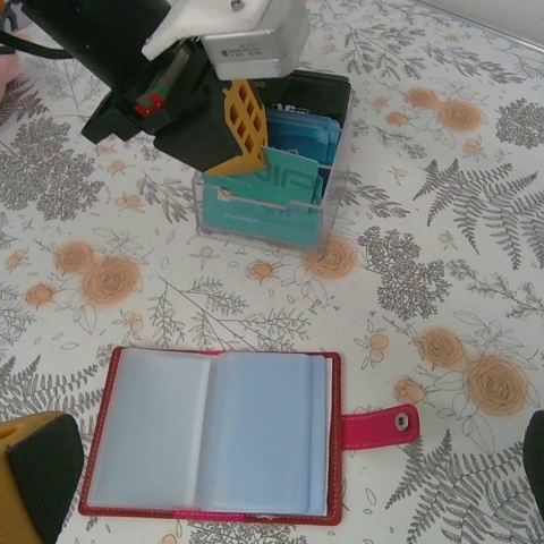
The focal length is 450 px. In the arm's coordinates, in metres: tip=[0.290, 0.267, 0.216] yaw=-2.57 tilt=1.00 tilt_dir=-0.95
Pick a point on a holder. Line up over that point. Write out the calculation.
Holder: at (214, 448)
Spot straight below the gripper: (325, 500)
Offset right in the picture: about -0.069 m
Offset up in the picture: about 0.030 m
Picture right, in the arm's axes = (cos(yaw), sin(yaw)) = (cos(-2.57), sin(-2.57)) = (-0.841, -0.541)
Picture up, in the arm's axes = (-sin(yaw), cos(yaw)) = (0.541, -0.841)
Move = offset right * picture right + offset up * picture up = -0.069 * (-0.841, -0.541) + 0.030 * (0.541, -0.841) = (0.074, 0.012) m
New position = tip + move = (0.290, 0.267) + (0.074, 0.012) = (0.364, 0.279) m
Length of the move = sqrt(0.074^2 + 0.012^2) = 0.075 m
Lined up before the move (within 0.02 m)? 0.075 >= 0.02, so no
